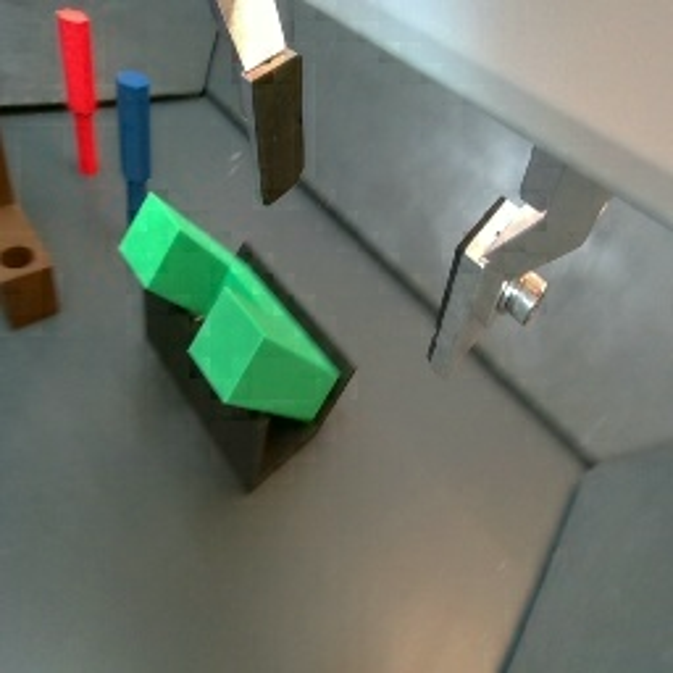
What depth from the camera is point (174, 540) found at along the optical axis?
0.709 feet

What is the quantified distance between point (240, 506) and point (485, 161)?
33.9 cm

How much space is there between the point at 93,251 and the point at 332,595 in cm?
26.6

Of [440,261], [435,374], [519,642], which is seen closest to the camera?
[519,642]

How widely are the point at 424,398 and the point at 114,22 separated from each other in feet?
1.521

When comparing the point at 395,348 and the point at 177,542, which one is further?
the point at 395,348

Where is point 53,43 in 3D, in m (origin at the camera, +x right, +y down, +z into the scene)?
(-0.285, -0.231, 0.423)

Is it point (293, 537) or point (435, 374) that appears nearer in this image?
point (293, 537)

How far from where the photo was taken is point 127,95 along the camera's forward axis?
0.281 meters

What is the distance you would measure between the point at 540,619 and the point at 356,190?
337 millimetres

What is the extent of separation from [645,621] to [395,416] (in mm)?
164

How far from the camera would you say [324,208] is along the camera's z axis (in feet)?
1.518

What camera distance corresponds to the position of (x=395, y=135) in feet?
1.463

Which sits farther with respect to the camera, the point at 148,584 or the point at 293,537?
the point at 293,537

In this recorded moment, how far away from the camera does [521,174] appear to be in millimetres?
396

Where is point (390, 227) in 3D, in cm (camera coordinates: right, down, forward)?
(6.4, -8.7, 42.8)

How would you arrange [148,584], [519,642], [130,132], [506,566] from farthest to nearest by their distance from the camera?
[130,132], [506,566], [519,642], [148,584]

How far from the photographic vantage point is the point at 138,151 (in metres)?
0.301

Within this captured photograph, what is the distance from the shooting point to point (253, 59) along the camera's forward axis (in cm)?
13.6

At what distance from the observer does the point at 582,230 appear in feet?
0.286

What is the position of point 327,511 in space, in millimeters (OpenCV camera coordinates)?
(-1, 78, 249)

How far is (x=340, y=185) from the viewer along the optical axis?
1.498 feet

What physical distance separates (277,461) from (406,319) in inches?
7.17
